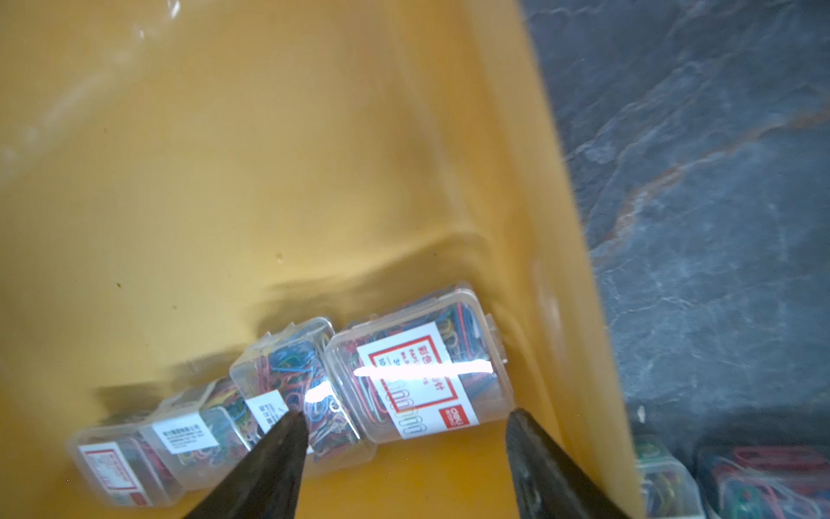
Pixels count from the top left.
> Would the gripper have to move left or right to meet the storage box at (315, 179)?
Left
> how far forward must the claw go to be level with the storage box at (315, 179)
In mm, please.
66 millimeters
> To aim the TCP right at the storage box at (315, 179), is that up or down in the image?
Up
